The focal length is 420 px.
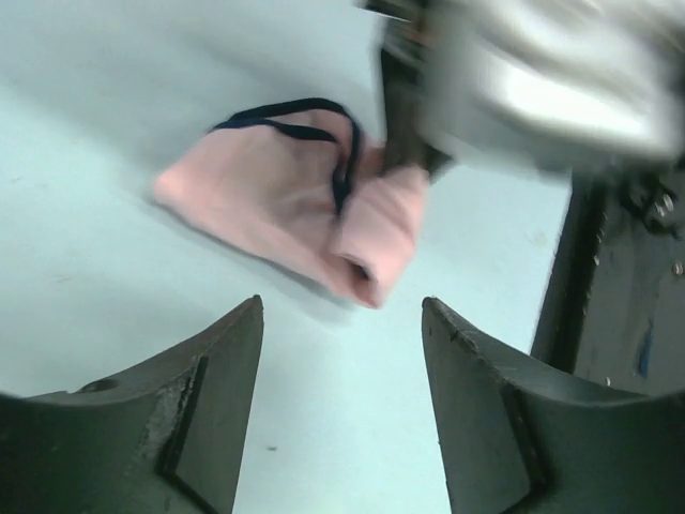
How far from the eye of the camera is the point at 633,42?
76 mm

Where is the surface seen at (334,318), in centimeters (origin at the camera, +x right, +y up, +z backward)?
(-0.7, -3.3, -23.7)

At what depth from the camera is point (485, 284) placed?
0.920ft

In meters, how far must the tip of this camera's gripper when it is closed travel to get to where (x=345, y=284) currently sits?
0.07

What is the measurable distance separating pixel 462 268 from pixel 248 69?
189 mm

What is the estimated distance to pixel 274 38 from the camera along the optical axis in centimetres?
27.9

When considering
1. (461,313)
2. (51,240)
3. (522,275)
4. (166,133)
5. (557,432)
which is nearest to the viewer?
(557,432)

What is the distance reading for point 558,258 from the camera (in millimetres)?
314

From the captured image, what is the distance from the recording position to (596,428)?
4.8 centimetres

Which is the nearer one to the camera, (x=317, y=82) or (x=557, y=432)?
(x=557, y=432)

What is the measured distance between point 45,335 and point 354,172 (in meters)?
0.18

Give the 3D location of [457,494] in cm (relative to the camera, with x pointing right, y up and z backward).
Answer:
(2.8, -5.9, -10.5)

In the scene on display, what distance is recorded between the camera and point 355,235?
20.3 centimetres

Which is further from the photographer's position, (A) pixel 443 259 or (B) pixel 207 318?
(A) pixel 443 259

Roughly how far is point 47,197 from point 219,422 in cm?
17.1

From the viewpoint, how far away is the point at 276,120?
0.824 feet

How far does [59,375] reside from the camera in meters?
0.18

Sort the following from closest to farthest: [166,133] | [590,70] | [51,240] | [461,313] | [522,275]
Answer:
1. [590,70]
2. [51,240]
3. [166,133]
4. [461,313]
5. [522,275]

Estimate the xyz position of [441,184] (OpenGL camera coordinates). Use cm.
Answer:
(6.7, 5.3, -29.2)

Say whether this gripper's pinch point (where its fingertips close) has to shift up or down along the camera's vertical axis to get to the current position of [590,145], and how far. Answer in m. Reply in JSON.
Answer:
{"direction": "up", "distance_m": 0.042}

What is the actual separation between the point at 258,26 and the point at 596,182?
0.30 metres

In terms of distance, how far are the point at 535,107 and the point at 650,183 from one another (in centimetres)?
36.4

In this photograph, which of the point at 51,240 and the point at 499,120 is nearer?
the point at 499,120

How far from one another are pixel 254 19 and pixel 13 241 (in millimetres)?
198

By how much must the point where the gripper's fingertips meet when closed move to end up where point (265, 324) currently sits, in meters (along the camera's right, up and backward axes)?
(-0.041, -0.017, -0.074)

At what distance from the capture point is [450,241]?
281 mm

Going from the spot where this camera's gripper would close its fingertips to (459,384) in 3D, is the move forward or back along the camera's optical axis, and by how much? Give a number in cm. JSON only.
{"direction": "back", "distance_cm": 4.7}
